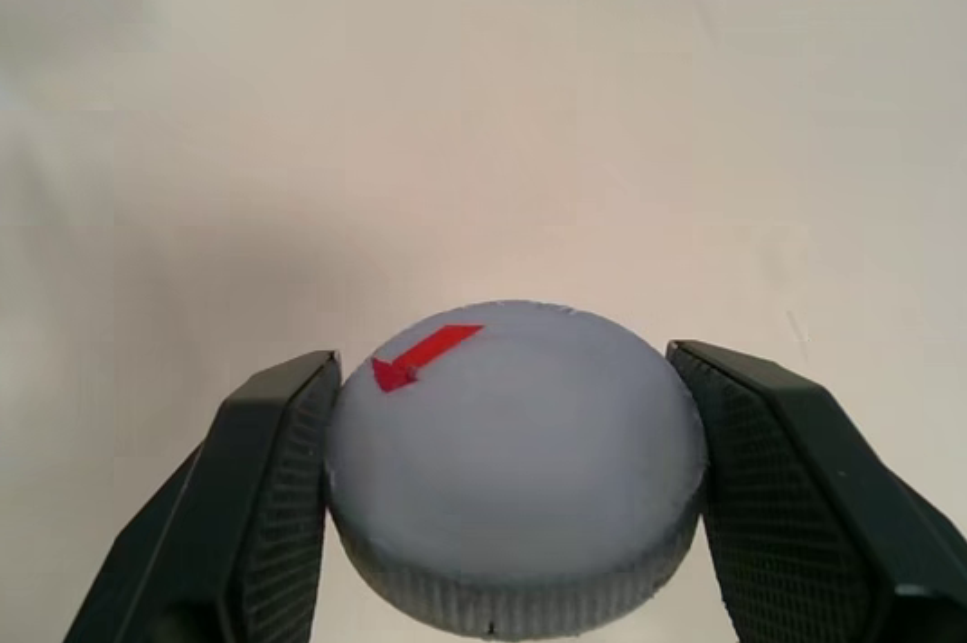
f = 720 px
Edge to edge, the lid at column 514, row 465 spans 4.4 cm.
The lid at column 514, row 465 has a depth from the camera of 7.9 cm.
